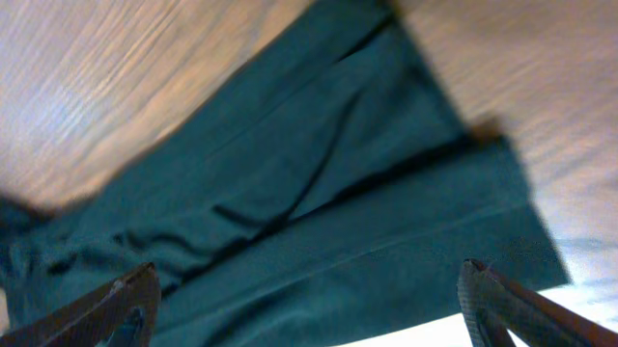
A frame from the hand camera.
What's the straight-line gap from fingertip to the cloth at pixel [307, 210], in centimetres?
The distance separating the cloth at pixel [307, 210] from the fingertips is 14.7 cm.
